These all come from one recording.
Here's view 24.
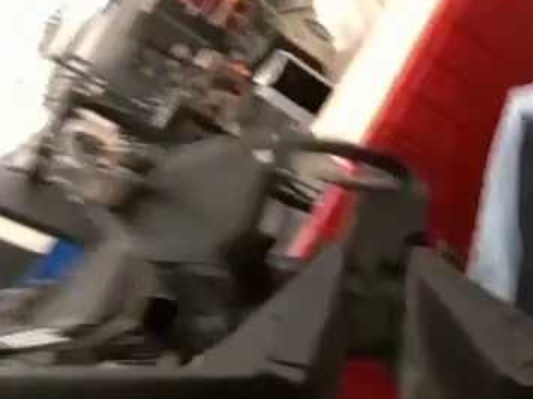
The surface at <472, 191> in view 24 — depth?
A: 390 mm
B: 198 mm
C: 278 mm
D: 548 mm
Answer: A: 390 mm
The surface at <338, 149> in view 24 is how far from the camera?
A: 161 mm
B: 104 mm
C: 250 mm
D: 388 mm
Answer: C: 250 mm
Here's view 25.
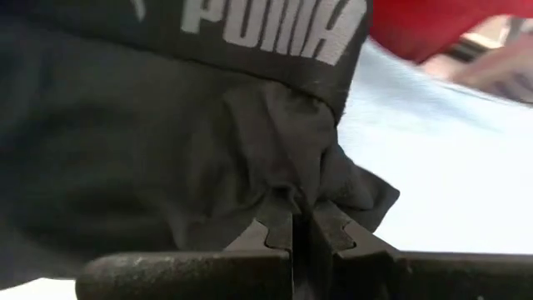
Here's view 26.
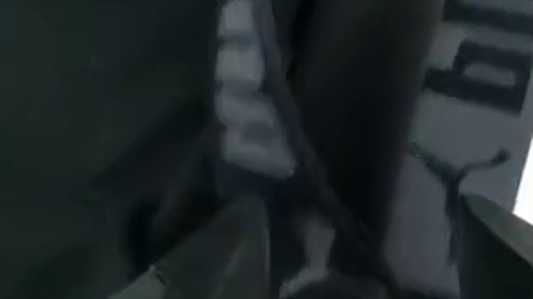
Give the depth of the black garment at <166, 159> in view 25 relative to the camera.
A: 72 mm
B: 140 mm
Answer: B: 140 mm
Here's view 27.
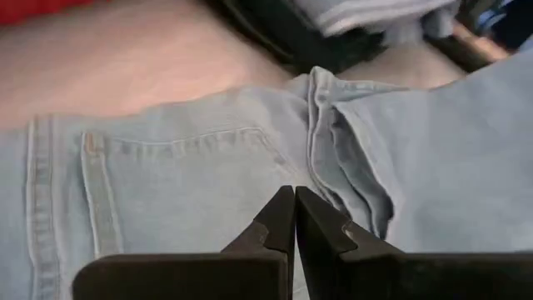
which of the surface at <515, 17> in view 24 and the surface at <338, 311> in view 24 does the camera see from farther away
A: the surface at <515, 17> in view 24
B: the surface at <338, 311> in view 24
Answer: A: the surface at <515, 17> in view 24
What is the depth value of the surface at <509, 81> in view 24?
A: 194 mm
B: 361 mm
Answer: B: 361 mm
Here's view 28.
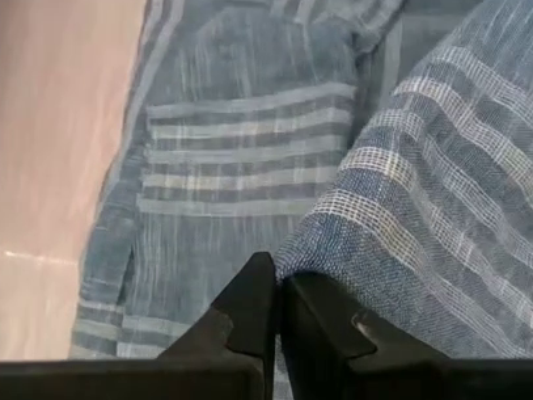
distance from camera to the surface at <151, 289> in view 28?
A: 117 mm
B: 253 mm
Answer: B: 253 mm
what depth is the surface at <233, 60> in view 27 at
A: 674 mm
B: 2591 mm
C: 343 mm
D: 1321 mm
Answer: C: 343 mm
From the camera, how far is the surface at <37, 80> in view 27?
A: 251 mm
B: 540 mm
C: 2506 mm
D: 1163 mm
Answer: A: 251 mm
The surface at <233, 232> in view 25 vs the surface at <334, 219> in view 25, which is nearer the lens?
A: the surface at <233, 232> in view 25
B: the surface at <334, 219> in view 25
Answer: B: the surface at <334, 219> in view 25
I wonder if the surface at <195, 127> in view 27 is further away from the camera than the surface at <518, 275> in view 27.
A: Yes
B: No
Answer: A: Yes
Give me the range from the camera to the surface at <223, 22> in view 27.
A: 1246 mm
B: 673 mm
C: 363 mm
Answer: C: 363 mm
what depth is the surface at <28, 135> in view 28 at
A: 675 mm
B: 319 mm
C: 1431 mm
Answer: B: 319 mm
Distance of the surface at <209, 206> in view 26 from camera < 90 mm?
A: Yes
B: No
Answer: B: No
